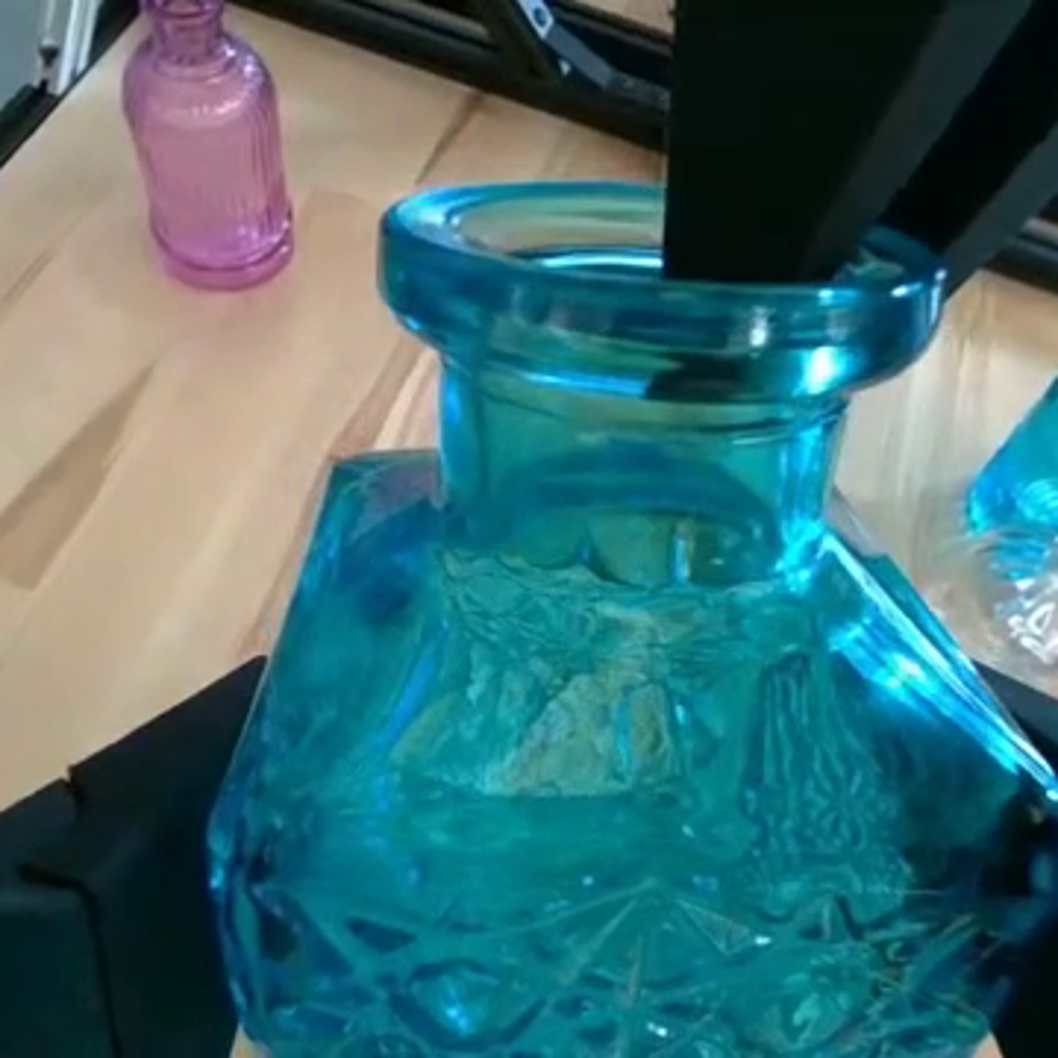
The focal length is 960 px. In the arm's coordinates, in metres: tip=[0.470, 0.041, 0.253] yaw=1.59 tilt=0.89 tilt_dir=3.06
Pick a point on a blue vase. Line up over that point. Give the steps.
Blue vase: at (642, 812)
Going straight down, the gripper lands at: (594, 690)
Offset right in the image ~ -0.004 m
Offset up in the image ~ -0.022 m
Image right, in the arm's axes = (cos(yaw), sin(yaw)) = (cos(1.59), sin(1.59)) = (-0.019, 1.000)
Image up, in the arm's axes = (-sin(yaw), cos(yaw)) = (-1.000, -0.019)
Move = offset right * image right + offset up * image up = -0.004 * (-0.019, 1.000) + (-0.022) * (-1.000, -0.019) = (0.022, -0.004) m
Target = tip + move = (0.470, 0.041) + (0.022, -0.004) = (0.492, 0.037) m
Length of the move = sqrt(0.022**2 + (-0.004)**2) = 0.022 m
Already lined up (within 0.02 m)? 0.022 >= 0.02, so no
